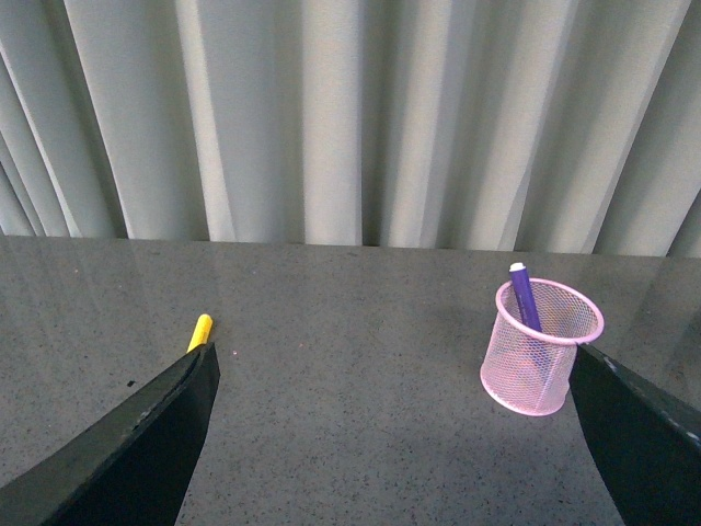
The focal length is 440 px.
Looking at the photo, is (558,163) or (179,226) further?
(179,226)

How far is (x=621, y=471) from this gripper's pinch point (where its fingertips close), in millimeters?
50

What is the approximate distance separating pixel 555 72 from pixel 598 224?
0.250 meters

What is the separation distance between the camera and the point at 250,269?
0.604 m

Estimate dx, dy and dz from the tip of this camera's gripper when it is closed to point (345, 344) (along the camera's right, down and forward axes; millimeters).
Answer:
(-14, 60, 372)

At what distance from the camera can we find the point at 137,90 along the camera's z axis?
0.556 m

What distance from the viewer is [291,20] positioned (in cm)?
52.5

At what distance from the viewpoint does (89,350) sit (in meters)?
0.452

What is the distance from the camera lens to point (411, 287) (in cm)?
57.9

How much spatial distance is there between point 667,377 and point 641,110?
0.331 meters

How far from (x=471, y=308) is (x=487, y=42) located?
335 mm

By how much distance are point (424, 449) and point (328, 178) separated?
38.0cm

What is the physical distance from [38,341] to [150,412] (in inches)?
19.39

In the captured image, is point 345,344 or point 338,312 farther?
point 338,312

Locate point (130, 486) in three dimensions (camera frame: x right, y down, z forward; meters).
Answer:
(-0.034, 0.034, 0.068)

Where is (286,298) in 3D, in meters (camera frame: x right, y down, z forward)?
(-0.079, 0.036, 0.543)

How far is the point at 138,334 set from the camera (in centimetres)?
47.5

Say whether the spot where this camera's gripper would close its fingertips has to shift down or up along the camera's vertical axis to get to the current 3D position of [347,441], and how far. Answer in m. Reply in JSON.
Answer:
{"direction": "down", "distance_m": 0.124}

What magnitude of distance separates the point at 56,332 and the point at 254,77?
1.248 feet

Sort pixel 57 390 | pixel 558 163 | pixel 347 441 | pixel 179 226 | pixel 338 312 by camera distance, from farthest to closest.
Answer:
1. pixel 179 226
2. pixel 558 163
3. pixel 338 312
4. pixel 57 390
5. pixel 347 441

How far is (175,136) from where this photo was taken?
2.017 ft

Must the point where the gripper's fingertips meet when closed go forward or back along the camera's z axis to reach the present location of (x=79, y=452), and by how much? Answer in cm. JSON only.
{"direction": "back", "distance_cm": 3.6}

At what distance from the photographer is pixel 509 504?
0.326m

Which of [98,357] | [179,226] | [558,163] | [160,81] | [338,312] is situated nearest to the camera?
[98,357]

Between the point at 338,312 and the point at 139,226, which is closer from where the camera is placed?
the point at 338,312

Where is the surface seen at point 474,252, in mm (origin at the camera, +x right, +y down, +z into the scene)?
(192, -26, 675)

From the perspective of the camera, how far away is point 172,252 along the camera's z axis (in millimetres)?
636
